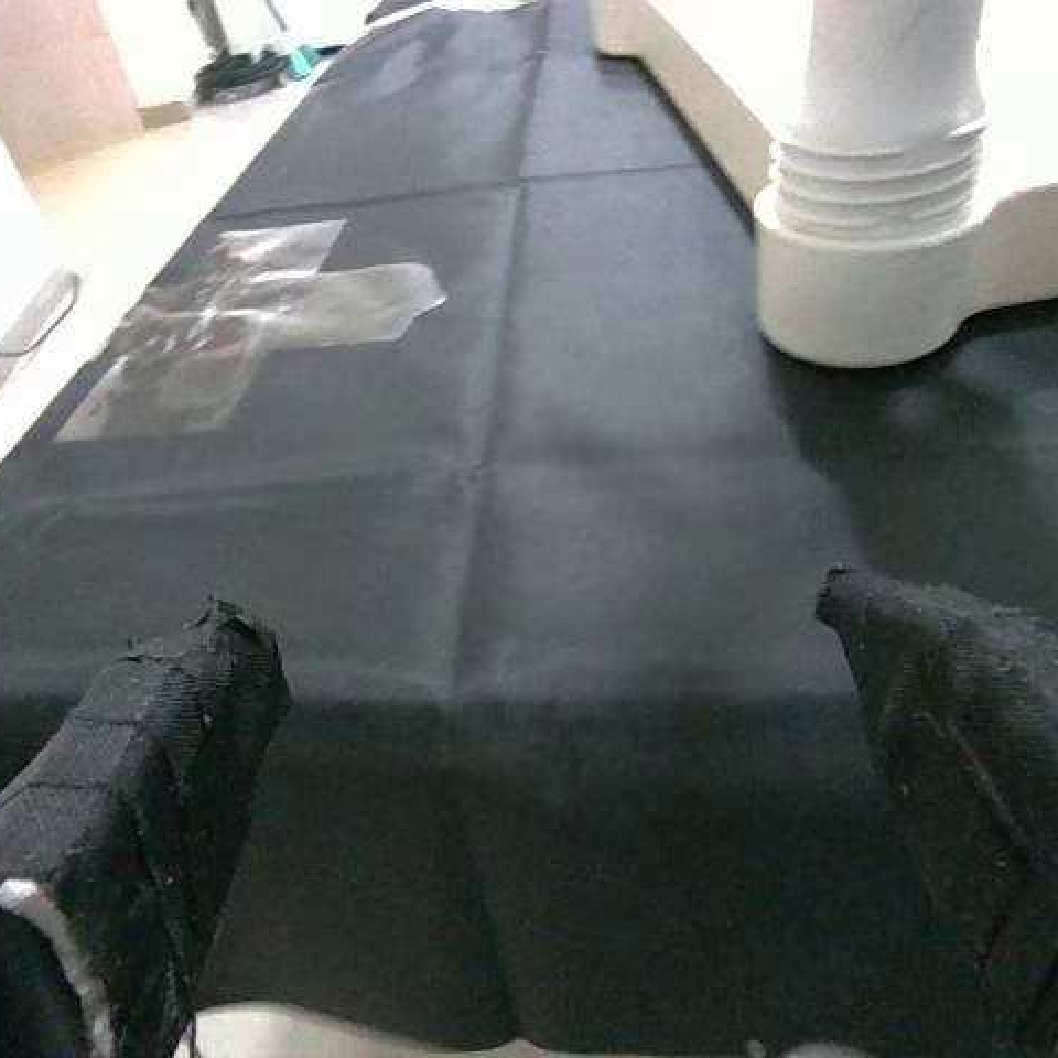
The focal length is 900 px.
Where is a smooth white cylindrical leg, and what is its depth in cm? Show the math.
Pixel: (867, 221)
Edge pixels: (772, 182), (975, 182)
Span in the image = 975 − 772 = 203 px
Actual span ≈ 5.0 cm
Depth = focal length × actual span ÷ span in the image = 900 × 5.0 ÷ 203 = 22.2 cm
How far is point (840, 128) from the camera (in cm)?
22.5
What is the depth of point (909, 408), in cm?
23.9
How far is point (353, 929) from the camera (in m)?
0.231
